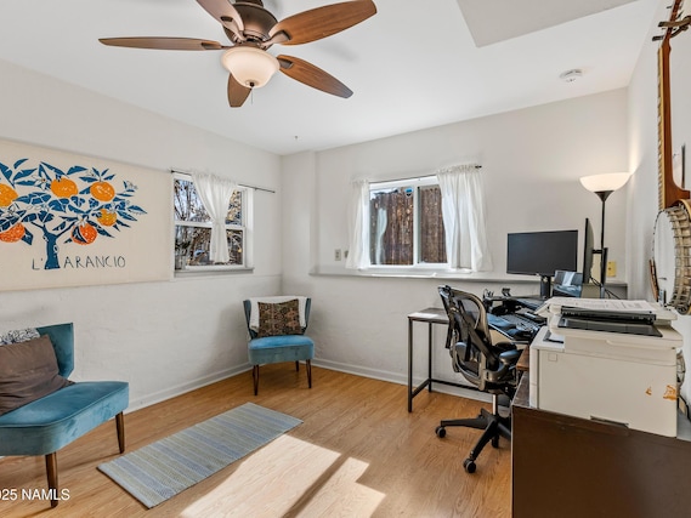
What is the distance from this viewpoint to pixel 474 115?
2.98m

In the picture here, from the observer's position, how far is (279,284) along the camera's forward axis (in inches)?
168

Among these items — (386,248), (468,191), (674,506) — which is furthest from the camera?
(386,248)

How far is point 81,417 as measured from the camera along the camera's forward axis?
1.92 meters

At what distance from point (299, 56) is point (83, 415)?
2.40 m

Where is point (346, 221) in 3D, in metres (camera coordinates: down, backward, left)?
(-0.42, -3.84, -0.02)

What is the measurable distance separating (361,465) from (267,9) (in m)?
2.58

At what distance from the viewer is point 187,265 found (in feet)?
11.2

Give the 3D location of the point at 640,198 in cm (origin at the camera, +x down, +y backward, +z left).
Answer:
(-36, -196, -176)

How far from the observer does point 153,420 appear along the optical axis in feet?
8.92

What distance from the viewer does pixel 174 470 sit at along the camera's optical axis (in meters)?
2.08

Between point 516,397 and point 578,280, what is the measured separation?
43.9 inches

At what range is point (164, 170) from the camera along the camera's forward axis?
311cm

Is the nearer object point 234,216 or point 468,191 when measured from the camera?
point 468,191

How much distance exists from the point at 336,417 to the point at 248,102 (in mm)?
2594

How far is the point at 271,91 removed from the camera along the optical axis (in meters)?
2.59

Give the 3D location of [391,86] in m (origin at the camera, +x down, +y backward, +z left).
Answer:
(-1.25, -2.47, -0.34)

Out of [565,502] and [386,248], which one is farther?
[386,248]

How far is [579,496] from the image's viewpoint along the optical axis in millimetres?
1055

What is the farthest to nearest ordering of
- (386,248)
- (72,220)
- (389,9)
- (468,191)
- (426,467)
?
(386,248), (468,191), (72,220), (426,467), (389,9)

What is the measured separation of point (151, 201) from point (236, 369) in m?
1.89

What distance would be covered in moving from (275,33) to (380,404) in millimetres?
2706

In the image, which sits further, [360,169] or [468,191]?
[360,169]
